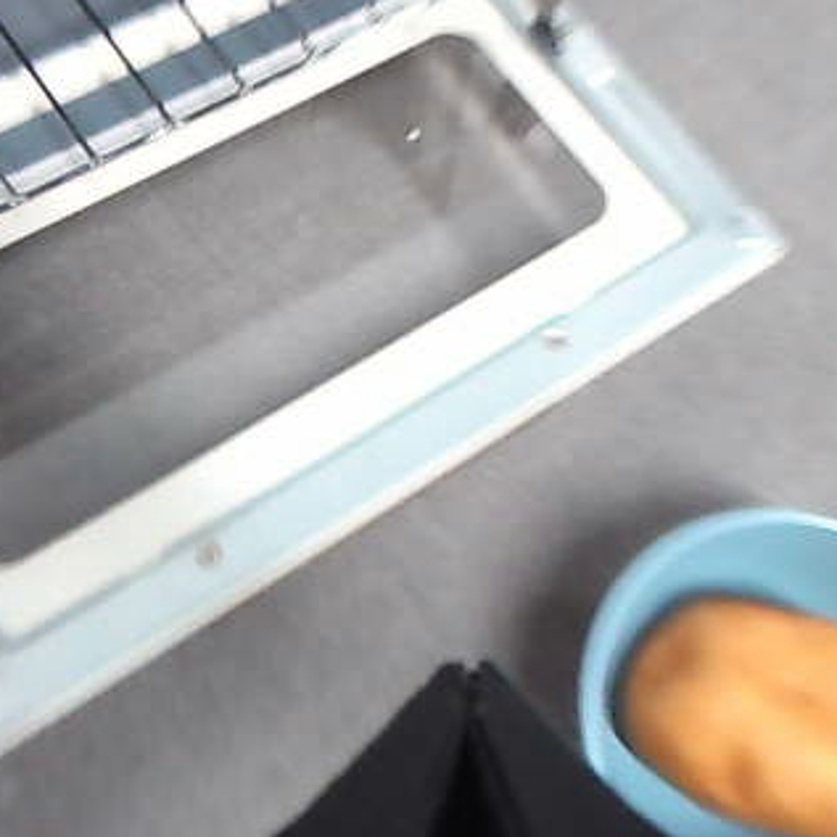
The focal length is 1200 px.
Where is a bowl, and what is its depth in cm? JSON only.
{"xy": [811, 563], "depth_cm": 35.3}
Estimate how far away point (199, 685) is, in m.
0.355
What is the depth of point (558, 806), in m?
0.096
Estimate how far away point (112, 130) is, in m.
0.371
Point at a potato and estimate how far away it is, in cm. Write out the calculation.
Location: (801, 730)
Edges: (768, 827), (835, 624)
Apparent size = √((835 − 768)² + (827 − 624)²) = 214 px
True size ≈ 5.9 cm
Distance from the camera = focal length × true size ÷ apparent size = 1200 × 5.9 ÷ 214 = 33.1 cm
